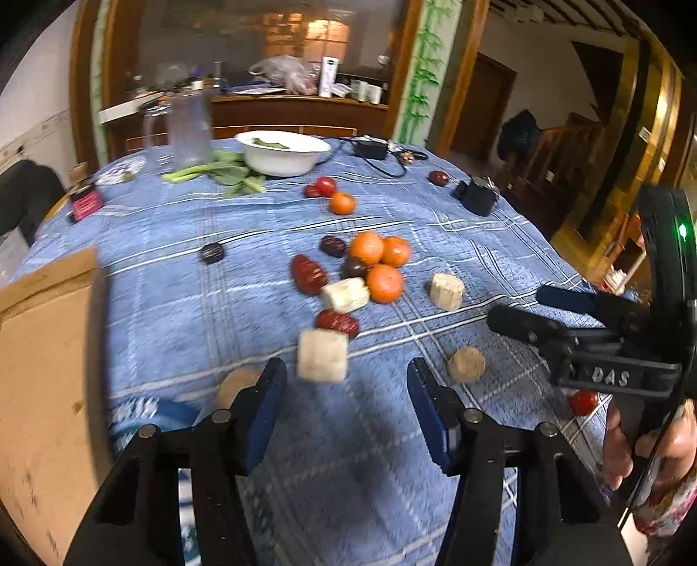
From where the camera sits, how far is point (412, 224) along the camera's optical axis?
1.053ft

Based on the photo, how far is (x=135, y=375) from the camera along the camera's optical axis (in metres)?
0.142

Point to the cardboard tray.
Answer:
[48, 348]

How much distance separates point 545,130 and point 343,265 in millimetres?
3329

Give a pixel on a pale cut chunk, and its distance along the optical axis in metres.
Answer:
[323,355], 0.156 metres

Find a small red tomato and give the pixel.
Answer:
[584,403]

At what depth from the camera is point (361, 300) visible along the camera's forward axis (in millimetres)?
210

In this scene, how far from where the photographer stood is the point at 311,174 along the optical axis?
0.397 m

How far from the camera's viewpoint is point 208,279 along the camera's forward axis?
0.217m

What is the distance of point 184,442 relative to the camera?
64 mm

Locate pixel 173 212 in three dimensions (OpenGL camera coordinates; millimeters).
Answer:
(-221, 103, -279)

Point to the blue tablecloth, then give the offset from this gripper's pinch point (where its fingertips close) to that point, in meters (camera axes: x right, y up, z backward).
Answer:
[174,305], offset (-0.144, 0.025, -0.060)

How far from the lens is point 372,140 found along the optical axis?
1.791ft

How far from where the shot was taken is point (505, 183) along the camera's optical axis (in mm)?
2711

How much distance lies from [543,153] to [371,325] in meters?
3.476

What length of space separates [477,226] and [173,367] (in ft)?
1.362

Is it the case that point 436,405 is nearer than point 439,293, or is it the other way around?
point 436,405

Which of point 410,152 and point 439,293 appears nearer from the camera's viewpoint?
point 439,293

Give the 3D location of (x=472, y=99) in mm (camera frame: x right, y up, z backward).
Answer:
(2079, 3215, -3199)

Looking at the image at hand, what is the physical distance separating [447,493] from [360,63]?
4.089ft

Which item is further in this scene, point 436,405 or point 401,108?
point 401,108
